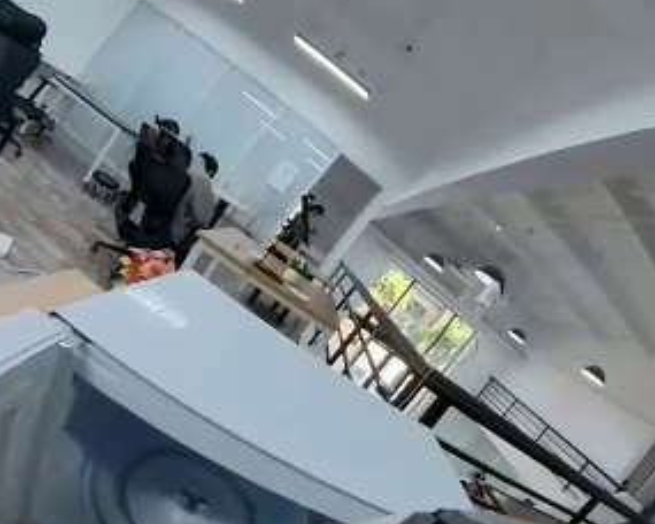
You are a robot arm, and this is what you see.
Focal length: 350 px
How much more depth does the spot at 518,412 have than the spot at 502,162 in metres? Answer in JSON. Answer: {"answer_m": 2.91}
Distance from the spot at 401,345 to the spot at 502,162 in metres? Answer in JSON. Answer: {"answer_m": 1.36}
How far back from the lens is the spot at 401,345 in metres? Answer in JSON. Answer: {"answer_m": 1.53}
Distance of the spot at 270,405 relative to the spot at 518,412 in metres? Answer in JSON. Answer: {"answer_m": 6.15}
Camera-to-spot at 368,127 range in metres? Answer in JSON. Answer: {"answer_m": 5.43}
